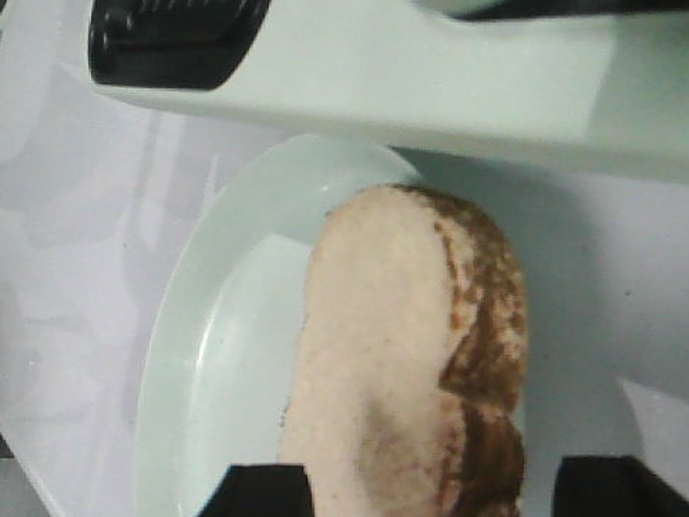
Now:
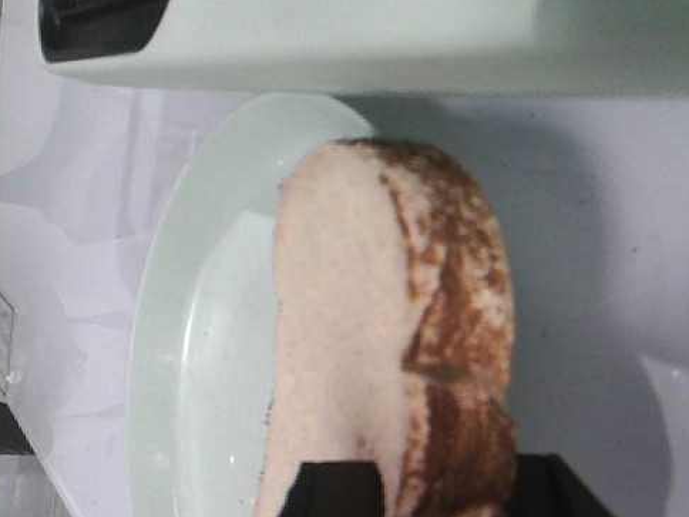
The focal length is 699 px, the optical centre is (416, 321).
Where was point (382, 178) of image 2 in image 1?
[436, 226]
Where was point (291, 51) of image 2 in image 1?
[365, 112]
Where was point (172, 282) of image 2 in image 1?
[191, 292]
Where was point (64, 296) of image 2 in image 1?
[58, 298]
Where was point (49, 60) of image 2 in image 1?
[96, 81]
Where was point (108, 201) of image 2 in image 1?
[117, 211]
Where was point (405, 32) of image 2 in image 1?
[474, 113]
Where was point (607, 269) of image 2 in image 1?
[602, 307]
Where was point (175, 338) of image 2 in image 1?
[188, 343]
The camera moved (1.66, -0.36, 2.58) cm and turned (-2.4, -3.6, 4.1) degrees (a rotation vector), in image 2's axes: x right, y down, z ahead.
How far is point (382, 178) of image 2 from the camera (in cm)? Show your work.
Same point in image 1: (436, 226)
Lens distortion: small
With the camera's turn undone = (436, 226) rotated by (2.4, 3.6, -4.1) degrees = (472, 193)
Shift in x = 472 - 382 = 90 px
Pixels from centre = 472 - 416 = 56 px
Depth = (focal length * move right - pixels from centre * move ahead) / shift = (699 * 1.66 - 56 * 2.58) / 90 = (1160.34 - 144.48) / 90 = 1015.86 / 90 = 11.3 cm
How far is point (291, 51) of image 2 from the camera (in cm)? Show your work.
Same point in image 1: (365, 112)
Lens distortion: small
With the camera's turn undone = (365, 112) rotated by (2.4, 3.6, -4.1) degrees = (393, 83)
Shift in x = 393 - 291 = 102 px
Pixels from centre = 393 - 416 = -23 px
Depth = (focal length * move right - pixels from centre * move ahead) / shift = (699 * 1.66 - (-23) * 2.58) / 102 = (1160.34 - (-59.34)) / 102 = 1219.68 / 102 = 12.0 cm
